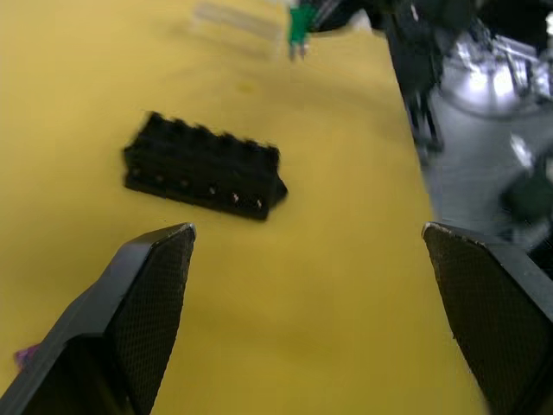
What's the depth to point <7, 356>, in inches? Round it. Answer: 5 inches
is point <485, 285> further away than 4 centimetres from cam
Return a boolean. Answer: true
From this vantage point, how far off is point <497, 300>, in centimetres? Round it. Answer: 7 centimetres
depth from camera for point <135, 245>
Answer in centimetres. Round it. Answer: 7 centimetres
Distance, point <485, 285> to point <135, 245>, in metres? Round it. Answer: 0.08 metres
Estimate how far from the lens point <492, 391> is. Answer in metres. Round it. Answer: 0.07 metres
